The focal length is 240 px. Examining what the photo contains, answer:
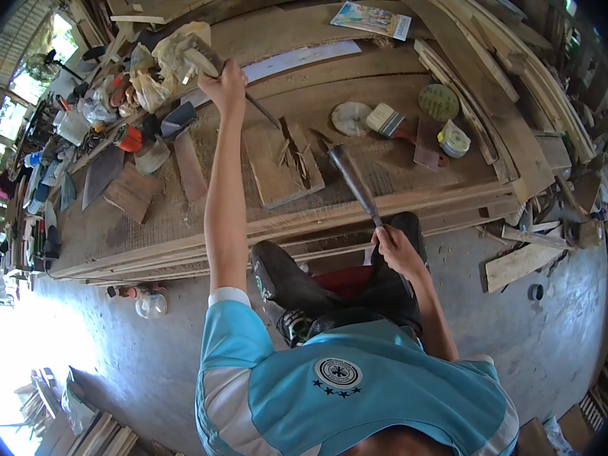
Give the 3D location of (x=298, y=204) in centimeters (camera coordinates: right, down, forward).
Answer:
(-1.1, -4.3, 42.9)

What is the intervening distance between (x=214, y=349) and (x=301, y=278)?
1.188 ft

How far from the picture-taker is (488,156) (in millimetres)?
365

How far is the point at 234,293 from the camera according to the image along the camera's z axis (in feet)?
0.80

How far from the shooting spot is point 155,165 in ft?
1.70

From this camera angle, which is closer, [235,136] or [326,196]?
[235,136]

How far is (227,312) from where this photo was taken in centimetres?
22.3

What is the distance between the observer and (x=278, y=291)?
522mm

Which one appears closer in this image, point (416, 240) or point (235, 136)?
point (235, 136)

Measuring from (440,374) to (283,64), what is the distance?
2.264 ft

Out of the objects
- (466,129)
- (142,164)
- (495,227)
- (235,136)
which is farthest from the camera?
(495,227)

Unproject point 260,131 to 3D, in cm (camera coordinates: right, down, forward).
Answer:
(-8.5, -19.2, 43.4)

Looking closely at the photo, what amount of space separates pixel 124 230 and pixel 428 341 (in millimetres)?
750

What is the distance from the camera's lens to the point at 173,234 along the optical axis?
470 millimetres

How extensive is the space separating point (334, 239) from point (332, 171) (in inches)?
14.55

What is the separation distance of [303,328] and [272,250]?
21.0 cm

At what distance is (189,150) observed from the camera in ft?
1.64

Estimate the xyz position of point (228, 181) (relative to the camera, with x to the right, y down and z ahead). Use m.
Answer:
(-0.102, -0.063, 0.302)

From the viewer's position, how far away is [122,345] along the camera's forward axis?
3.832 ft

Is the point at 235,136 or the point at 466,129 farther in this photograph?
the point at 466,129

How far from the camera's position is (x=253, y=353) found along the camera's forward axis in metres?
0.22

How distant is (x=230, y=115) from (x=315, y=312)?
0.42 metres

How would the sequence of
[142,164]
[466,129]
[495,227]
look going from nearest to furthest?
1. [466,129]
2. [142,164]
3. [495,227]
